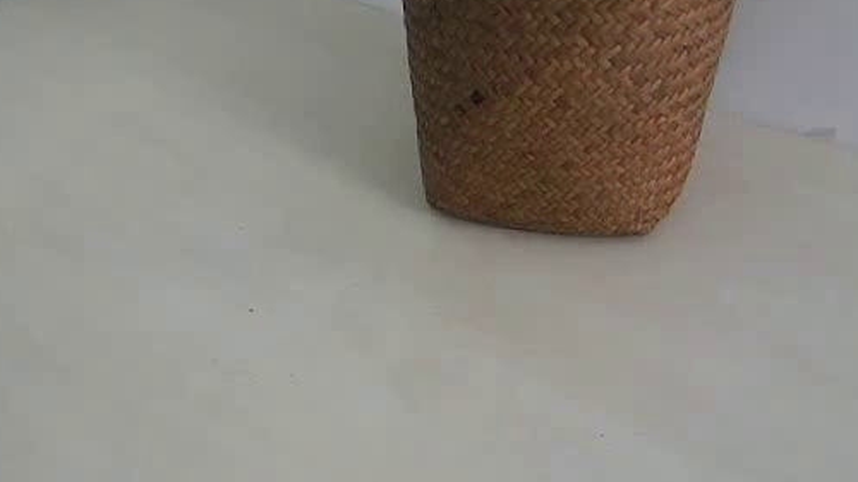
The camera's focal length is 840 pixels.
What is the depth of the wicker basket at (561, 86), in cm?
53.6
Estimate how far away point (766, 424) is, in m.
0.455
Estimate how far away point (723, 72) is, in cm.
66.7
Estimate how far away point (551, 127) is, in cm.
51.5
